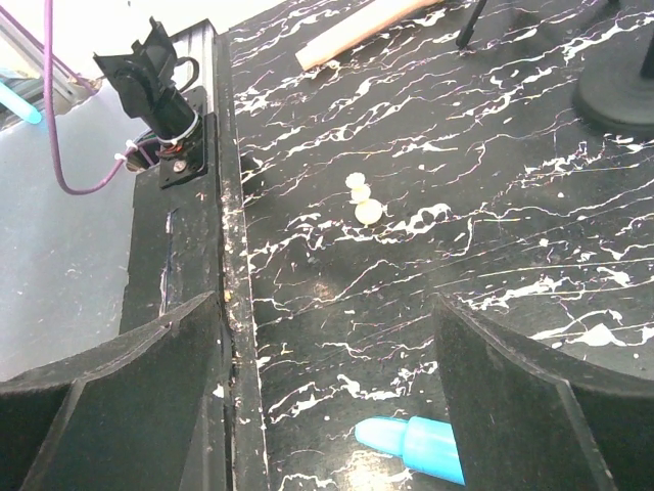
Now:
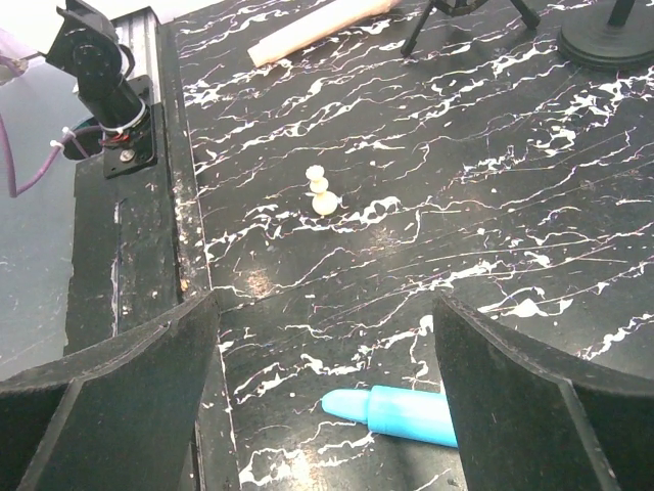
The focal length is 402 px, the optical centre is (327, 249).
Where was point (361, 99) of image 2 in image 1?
[411, 98]
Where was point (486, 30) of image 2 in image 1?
[557, 9]
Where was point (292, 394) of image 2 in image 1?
[327, 417]
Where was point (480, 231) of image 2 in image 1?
[543, 243]
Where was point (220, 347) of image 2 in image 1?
[257, 362]
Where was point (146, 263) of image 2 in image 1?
[193, 273]
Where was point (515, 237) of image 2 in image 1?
[586, 250]
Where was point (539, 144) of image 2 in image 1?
[619, 139]
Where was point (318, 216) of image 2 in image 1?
[361, 225]
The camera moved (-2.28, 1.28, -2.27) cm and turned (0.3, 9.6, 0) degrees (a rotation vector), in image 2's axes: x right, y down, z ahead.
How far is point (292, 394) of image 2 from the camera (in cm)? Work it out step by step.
In image 1: (327, 417)
Lens distortion: small
Without the rotation = (327, 417) rotated by (-0.3, -9.6, 0) degrees = (259, 422)
Shift in x = 259 - 292 = -33 px
Pixels from centre = 259 - 327 = -68 px
Depth = (focal length * move right - pixels from centre * move ahead) / shift = (402 * (-2.28) - (-68) * (-2.27)) / (-33) = (-916.56 - 154.36) / (-33) = -1070.92 / (-33) = 32.5 cm
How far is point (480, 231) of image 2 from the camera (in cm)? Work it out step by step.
In image 1: (543, 243)
Lens distortion: small
Without the rotation = (543, 243) rotated by (-0.3, -9.6, 0) degrees = (463, 245)
Shift in x = 463 - 480 = -17 px
Pixels from centre = 463 - 327 = 136 px
Depth = (focal length * move right - pixels from centre * move ahead) / shift = (402 * (-2.28) - 136 * (-2.27)) / (-17) = (-916.56 - (-308.72)) / (-17) = -607.84 / (-17) = 35.8 cm
